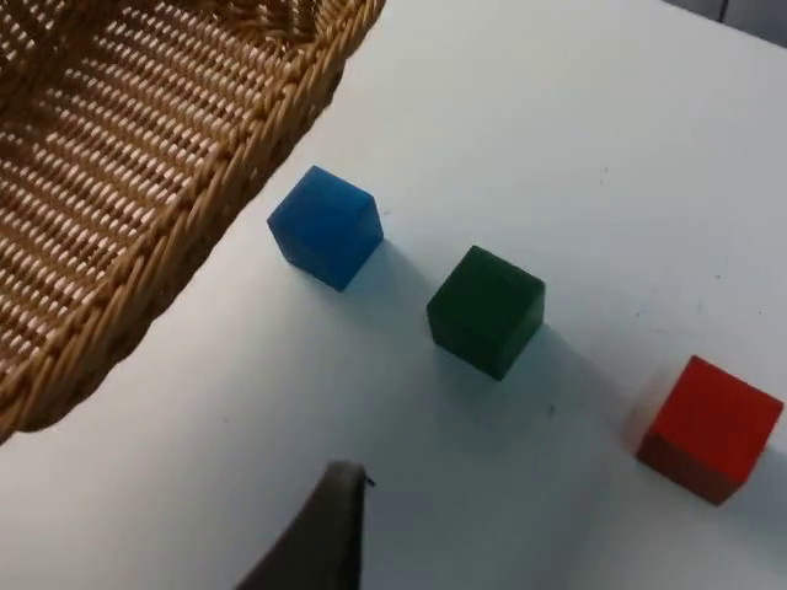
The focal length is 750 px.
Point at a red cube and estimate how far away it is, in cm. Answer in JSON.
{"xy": [712, 428], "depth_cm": 36.3}
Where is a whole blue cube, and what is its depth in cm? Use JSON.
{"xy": [326, 226], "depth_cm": 44.3}
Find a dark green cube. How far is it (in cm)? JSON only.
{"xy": [486, 311], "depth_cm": 40.3}
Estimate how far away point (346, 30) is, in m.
0.304
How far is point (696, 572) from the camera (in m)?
0.382
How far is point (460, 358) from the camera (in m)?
0.450
